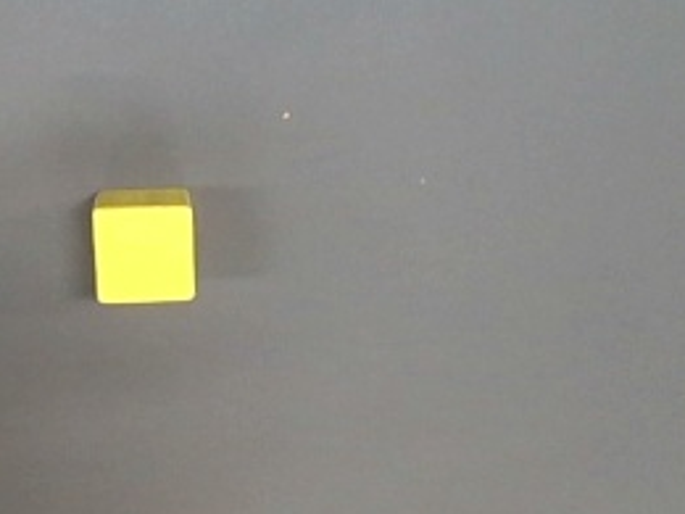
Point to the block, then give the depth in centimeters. (143, 249), 49.8 centimetres
